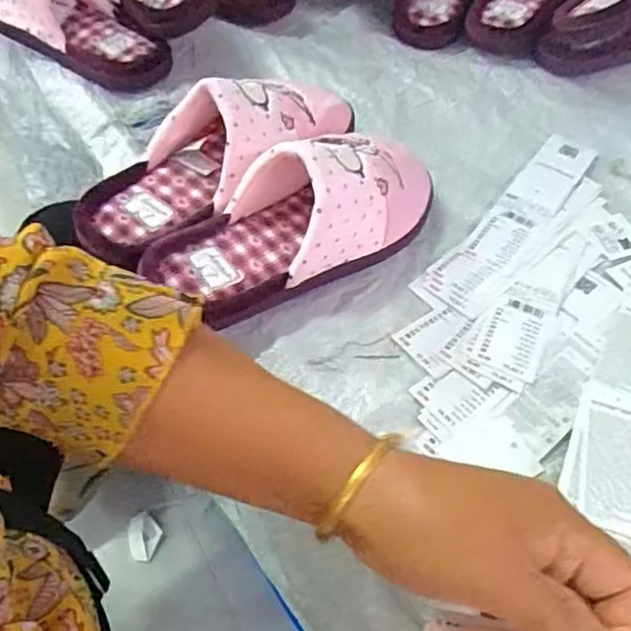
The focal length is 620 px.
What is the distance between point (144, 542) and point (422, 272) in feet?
1.946

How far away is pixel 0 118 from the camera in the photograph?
1349mm

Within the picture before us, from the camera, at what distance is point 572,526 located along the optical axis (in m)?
0.252

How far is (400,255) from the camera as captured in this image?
47.1cm

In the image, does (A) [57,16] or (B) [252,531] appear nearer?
(A) [57,16]

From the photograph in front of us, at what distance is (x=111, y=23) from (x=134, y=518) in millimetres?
624

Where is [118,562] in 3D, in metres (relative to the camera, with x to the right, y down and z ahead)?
(-0.261, 0.327, 0.824)

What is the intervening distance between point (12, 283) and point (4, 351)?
0.030m

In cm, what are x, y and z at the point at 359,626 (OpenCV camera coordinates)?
(2.8, 19.6, 39.2)

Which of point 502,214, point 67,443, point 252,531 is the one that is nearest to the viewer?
point 67,443

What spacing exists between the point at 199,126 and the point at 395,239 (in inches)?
6.54

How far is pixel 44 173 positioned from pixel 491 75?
1.556 feet

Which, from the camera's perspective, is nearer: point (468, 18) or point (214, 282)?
point (214, 282)

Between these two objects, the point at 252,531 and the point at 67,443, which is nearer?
the point at 67,443

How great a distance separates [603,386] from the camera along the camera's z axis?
404mm

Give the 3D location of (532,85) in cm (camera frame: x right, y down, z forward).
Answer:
(21.7, -22.9, 61.5)

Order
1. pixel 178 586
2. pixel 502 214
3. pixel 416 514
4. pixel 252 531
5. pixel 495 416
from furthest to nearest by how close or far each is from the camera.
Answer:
1. pixel 178 586
2. pixel 252 531
3. pixel 502 214
4. pixel 495 416
5. pixel 416 514

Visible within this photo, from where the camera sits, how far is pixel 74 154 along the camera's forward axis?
602mm

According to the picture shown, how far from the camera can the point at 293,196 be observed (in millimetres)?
467

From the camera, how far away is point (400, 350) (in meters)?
0.423

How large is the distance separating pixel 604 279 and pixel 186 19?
416mm

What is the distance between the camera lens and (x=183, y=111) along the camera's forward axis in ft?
1.436

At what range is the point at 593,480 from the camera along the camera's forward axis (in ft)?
1.166
